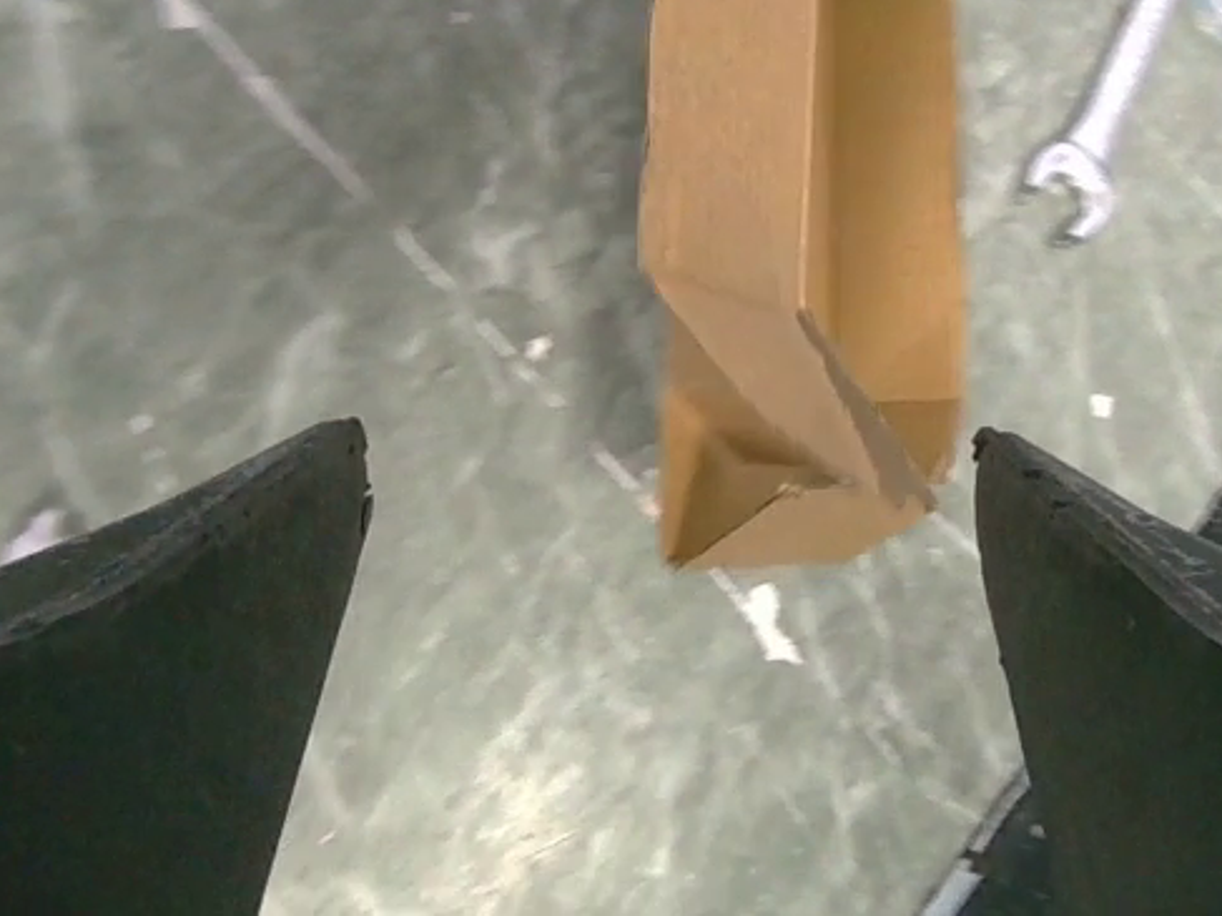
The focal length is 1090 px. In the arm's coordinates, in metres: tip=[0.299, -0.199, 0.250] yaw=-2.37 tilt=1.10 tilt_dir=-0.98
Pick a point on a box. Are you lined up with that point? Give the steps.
Box: at (799, 176)
Going straight down, the gripper lands at: (460, 487)
Error right in the image ≈ 0.033 m
Error up in the image ≈ 0.051 m
Image right, in the arm's axes = (cos(yaw), sin(yaw)) = (cos(-2.37), sin(-2.37)) = (-0.717, -0.697)
Image up, in the arm's axes = (-sin(yaw), cos(yaw)) = (0.697, -0.717)
Move = error right × image right + error up × image up = 0.033 × (-0.717, -0.697) + 0.051 × (0.697, -0.717) = (0.012, -0.060) m
Target = tip + move = (0.299, -0.199) + (0.012, -0.060) = (0.311, -0.259) m
Distance to move = √(0.012² + (-0.060)²) = 0.061 m
Lined up (within 0.02 m)? 0.061 ≥ 0.02, so no
